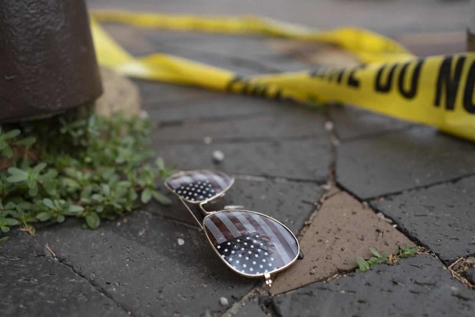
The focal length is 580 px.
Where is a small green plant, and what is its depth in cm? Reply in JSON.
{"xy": [385, 257], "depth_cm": 41.1}
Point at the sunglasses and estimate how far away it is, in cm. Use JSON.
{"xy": [236, 226], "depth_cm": 41.7}
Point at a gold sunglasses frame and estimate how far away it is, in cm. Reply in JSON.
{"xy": [213, 213], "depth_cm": 43.4}
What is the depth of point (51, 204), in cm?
45.3
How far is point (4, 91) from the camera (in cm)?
45.5
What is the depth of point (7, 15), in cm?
44.5
